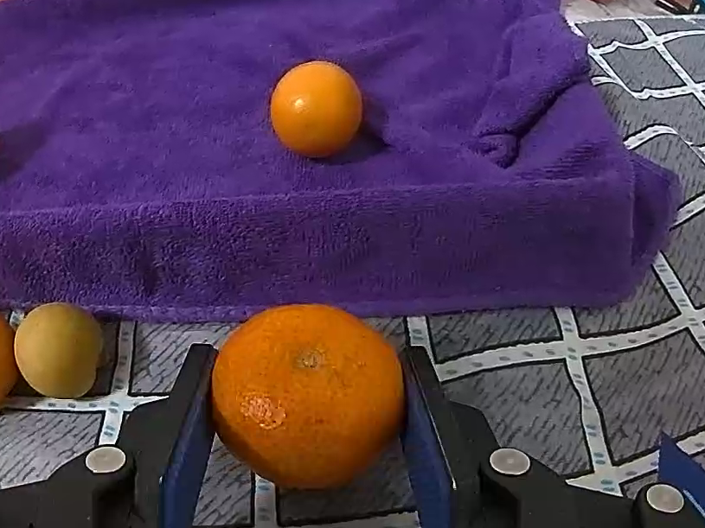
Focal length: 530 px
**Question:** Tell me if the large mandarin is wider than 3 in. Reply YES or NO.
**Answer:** NO

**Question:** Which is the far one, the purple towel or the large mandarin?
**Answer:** the purple towel

